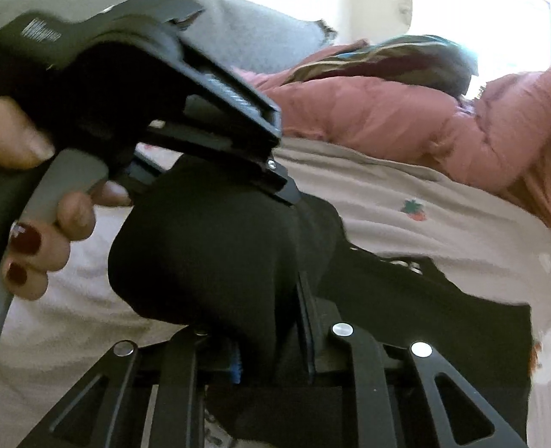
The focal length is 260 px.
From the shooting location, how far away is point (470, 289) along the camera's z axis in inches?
9.37

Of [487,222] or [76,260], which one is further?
[487,222]

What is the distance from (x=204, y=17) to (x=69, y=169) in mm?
996

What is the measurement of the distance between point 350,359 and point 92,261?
27.9 centimetres

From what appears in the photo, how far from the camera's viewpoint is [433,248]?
0.971 ft

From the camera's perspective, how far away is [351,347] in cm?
7.1

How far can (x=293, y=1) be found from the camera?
1312mm

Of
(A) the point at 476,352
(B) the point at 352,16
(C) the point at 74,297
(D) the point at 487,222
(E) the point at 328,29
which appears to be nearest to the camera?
(A) the point at 476,352

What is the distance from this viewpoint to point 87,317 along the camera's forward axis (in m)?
0.17

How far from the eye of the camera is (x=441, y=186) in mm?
419

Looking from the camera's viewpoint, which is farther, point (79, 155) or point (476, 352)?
point (476, 352)

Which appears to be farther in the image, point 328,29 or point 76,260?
point 328,29

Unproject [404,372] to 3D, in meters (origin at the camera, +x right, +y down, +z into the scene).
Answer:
(0.041, 0.047, 0.066)

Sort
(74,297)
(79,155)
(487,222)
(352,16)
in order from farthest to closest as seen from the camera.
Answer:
(352,16), (487,222), (74,297), (79,155)

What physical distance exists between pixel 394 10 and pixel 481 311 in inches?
110.75

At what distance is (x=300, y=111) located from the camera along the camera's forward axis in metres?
0.51

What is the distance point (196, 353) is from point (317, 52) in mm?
840

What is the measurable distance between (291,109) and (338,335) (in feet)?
1.72

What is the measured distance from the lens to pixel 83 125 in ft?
0.22

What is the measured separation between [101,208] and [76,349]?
247 millimetres

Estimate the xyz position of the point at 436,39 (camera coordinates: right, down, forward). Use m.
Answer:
(0.389, -0.434, 0.418)

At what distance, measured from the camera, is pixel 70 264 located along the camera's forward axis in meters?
0.22

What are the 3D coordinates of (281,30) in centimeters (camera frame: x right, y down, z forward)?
(3.3, -99.1, 107.8)
